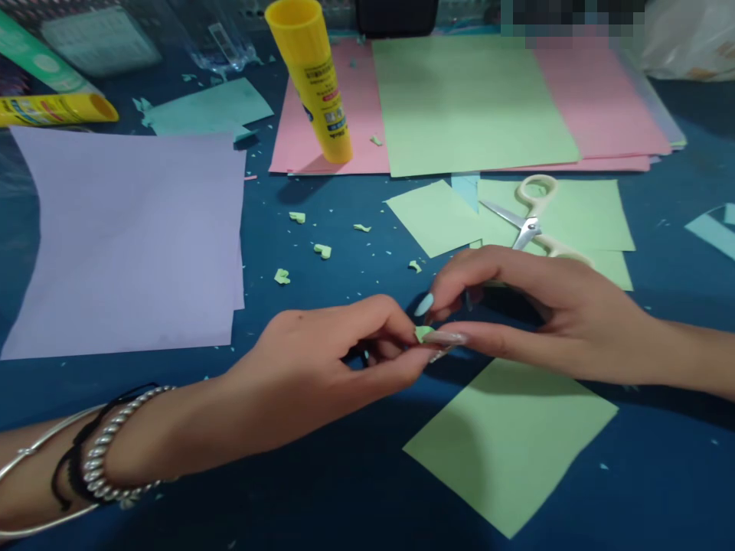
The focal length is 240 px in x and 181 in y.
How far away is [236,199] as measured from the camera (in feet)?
0.65

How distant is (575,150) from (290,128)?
237 mm

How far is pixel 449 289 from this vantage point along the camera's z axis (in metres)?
0.10

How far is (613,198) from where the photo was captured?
0.569 ft

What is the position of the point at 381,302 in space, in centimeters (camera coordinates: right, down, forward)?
(0.7, 1.7, 10.9)

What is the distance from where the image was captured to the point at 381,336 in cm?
12.3

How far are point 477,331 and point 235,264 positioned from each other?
0.552 feet

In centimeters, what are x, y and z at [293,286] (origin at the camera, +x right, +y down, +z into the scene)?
(-5.1, 1.1, 17.2)

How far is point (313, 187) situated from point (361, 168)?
4.4 centimetres

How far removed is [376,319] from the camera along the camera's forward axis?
103 mm

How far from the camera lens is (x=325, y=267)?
0.17m

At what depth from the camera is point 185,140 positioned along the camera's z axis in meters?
0.22

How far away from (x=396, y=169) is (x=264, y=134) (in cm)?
12.9

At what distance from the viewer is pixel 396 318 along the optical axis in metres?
0.11

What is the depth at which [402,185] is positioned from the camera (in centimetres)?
19.2

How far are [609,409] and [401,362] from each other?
0.14m

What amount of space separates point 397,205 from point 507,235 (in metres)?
0.09

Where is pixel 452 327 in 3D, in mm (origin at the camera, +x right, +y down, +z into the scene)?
(37, 30, 103)

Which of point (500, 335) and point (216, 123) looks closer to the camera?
point (500, 335)
